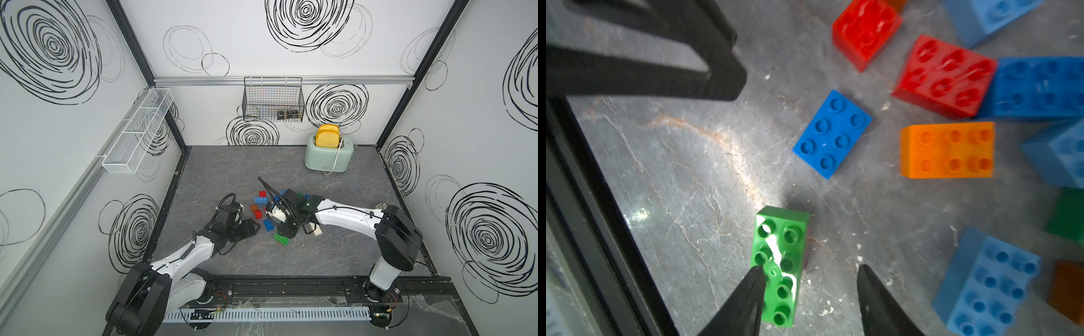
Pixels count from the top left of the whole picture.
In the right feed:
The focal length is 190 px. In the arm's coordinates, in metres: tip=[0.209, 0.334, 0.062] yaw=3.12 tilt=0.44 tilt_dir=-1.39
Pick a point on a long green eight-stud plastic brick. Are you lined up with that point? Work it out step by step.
Long green eight-stud plastic brick: pixel (790, 249)
Going straight down, the gripper lands at: (817, 233)
Gap right in the picture ≈ -0.014 m
Gap up in the picture ≈ 0.004 m
Picture right, in the arm's axes = (cos(yaw), sin(yaw)) = (cos(3.12), sin(3.12)) = (-1.000, 0.022)
Picture up, in the arm's axes = (-sin(yaw), cos(yaw)) = (-0.022, -1.000)
Move = gap right × picture right + gap up × picture up = -0.014 × (-1.000, 0.022) + 0.004 × (-0.022, -1.000) = (0.014, -0.004) m
Target = tip + move = (0.209, 0.334) + (0.014, -0.004) = (0.223, 0.330) m
Distance to move = √(0.014² + (-0.004)²) = 0.015 m
Lined up (within 0.02 m)? 0.015 < 0.02, so yes
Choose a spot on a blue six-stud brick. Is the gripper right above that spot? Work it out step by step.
Blue six-stud brick: pixel (831, 133)
Going straight down, the gripper lands at: (817, 233)
Gap right in the picture ≈ 0.010 m
Gap up in the picture ≈ 0.071 m
Picture right, in the arm's axes = (cos(yaw), sin(yaw)) = (cos(3.12), sin(3.12)) = (-1.000, 0.022)
Picture up, in the arm's axes = (-sin(yaw), cos(yaw)) = (-0.022, -1.000)
Move = gap right × picture right + gap up × picture up = 0.010 × (-1.000, 0.022) + 0.071 × (-0.022, -1.000) = (-0.012, -0.071) m
Target = tip + move = (0.209, 0.334) + (-0.012, -0.071) = (0.197, 0.263) m
Distance to move = √((-0.012)² + (-0.071)²) = 0.072 m
Lined up (within 0.02 m)? 0.072 ≥ 0.02, so no
